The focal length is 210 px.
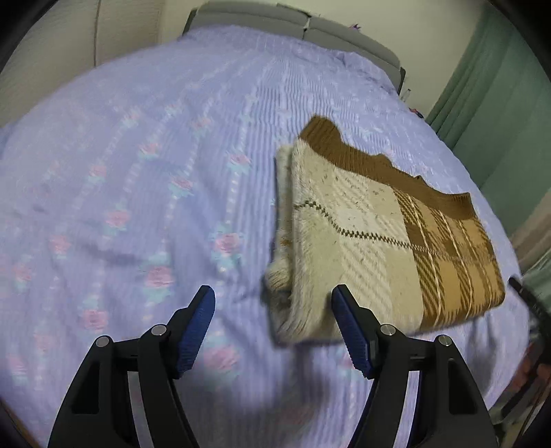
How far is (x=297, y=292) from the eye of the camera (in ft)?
0.382

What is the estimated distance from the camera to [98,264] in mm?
124

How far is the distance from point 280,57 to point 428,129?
0.761 m

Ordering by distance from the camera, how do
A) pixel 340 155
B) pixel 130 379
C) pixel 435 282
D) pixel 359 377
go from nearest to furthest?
pixel 130 379 < pixel 359 377 < pixel 435 282 < pixel 340 155

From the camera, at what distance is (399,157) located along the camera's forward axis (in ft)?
1.088

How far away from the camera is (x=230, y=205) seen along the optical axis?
7.11 inches

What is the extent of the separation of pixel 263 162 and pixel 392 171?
0.179 meters

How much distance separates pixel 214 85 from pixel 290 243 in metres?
0.343

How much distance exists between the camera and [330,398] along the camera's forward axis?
11.7 centimetres

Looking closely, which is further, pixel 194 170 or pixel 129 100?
pixel 129 100

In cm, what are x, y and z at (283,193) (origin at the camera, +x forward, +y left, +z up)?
(18.4, -0.9, 3.6)

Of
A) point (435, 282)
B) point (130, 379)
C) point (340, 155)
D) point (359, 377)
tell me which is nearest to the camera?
point (130, 379)

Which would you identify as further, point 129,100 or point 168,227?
point 129,100

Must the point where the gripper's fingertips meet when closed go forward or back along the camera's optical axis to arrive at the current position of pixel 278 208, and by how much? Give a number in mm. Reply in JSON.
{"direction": "forward", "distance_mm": 50}

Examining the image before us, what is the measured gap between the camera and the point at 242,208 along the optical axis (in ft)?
0.598

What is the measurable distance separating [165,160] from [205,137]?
5.5 centimetres

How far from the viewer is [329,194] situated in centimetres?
17.3

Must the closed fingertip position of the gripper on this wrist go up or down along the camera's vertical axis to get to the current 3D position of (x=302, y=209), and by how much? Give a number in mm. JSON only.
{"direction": "up", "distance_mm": 53}

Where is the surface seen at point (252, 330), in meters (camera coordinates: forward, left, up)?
(0.140, 0.015, -0.068)

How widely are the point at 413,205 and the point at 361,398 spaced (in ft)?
0.688

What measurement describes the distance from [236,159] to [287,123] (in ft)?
0.379

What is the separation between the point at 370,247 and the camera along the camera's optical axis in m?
0.156

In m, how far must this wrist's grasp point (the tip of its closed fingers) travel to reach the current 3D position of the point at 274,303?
0.020

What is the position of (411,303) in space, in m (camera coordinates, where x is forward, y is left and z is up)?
(0.140, -0.113, -0.056)

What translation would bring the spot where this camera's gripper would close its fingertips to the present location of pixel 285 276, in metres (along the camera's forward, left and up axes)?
(0.001, -0.008, 0.009)

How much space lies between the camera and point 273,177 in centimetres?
20.6

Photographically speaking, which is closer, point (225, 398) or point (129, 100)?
point (225, 398)
